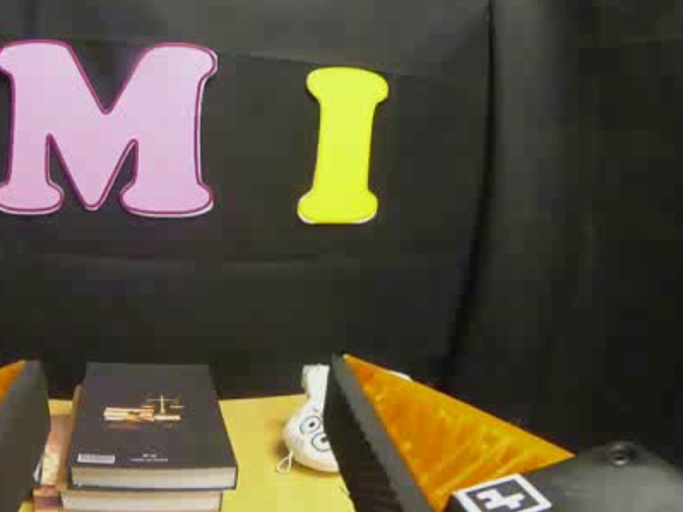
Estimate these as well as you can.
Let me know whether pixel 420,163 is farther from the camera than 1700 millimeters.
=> No.
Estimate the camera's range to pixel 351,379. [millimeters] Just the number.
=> 147
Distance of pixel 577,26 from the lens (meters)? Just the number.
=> 0.968
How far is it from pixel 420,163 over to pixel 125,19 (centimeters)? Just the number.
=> 61.6
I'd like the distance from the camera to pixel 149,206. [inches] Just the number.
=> 34.2
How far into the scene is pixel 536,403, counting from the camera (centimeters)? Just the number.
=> 109.9
